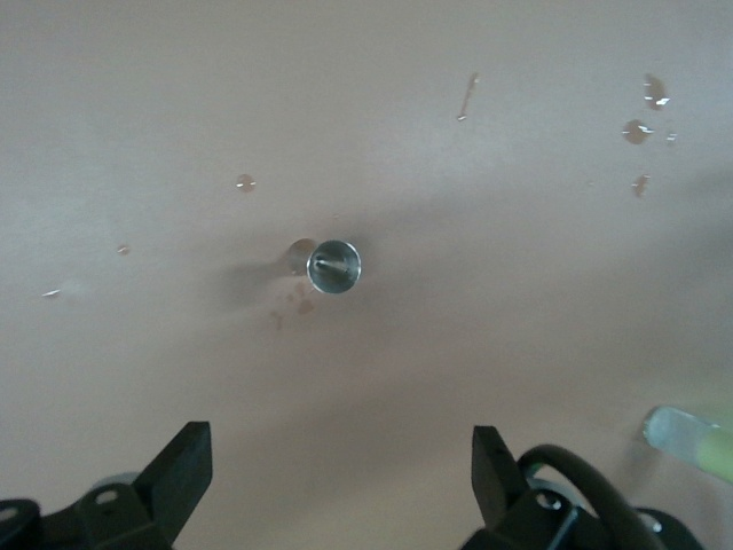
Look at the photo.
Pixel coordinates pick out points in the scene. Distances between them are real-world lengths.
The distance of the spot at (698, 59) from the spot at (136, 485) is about 88.0 cm.
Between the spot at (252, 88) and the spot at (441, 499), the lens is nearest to the spot at (252, 88).
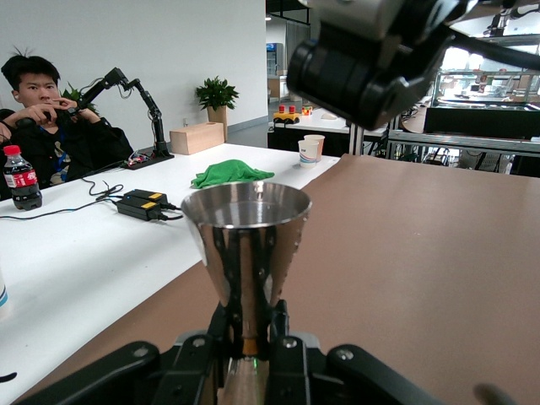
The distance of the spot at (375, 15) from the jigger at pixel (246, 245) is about 12.2 cm.
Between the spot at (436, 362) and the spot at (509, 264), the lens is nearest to the spot at (436, 362).
